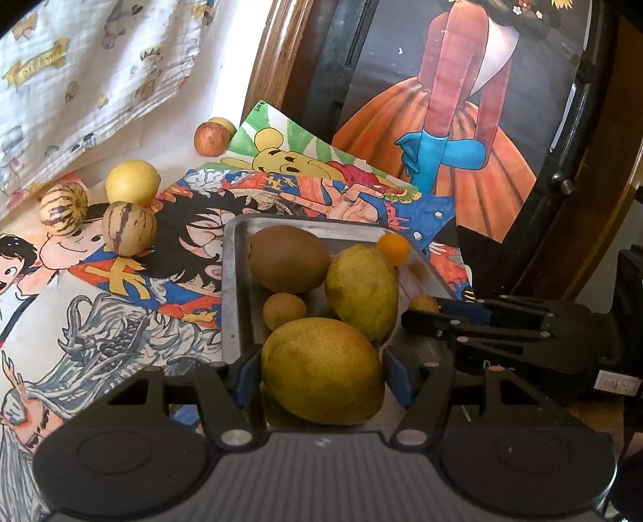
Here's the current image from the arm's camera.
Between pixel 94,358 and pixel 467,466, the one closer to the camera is pixel 467,466.
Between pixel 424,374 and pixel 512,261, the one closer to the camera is pixel 424,374.
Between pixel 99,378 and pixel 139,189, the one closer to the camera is pixel 99,378.
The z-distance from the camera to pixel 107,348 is 6 inches.
